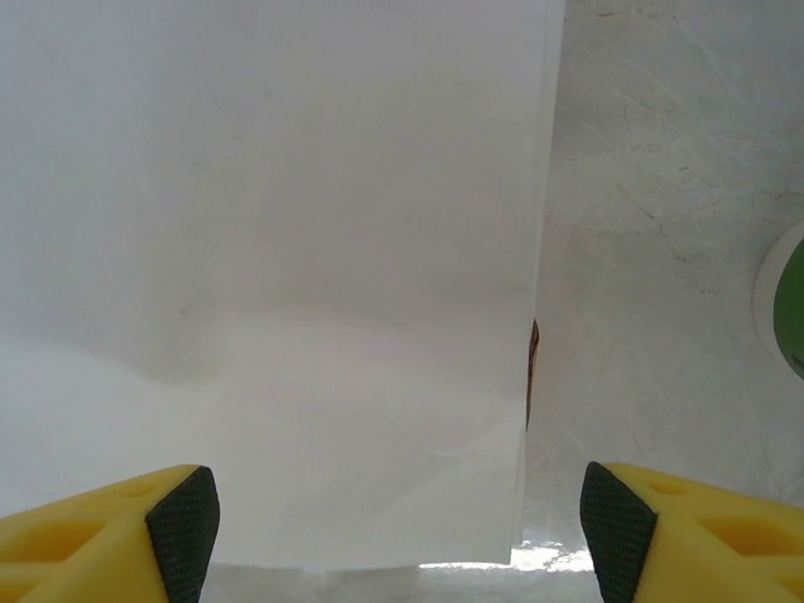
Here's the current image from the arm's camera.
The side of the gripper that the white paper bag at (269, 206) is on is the left.
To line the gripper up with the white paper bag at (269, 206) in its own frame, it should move 4.1 cm left and 3.0 cm up.
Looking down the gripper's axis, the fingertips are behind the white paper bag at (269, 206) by 9.0 cm.
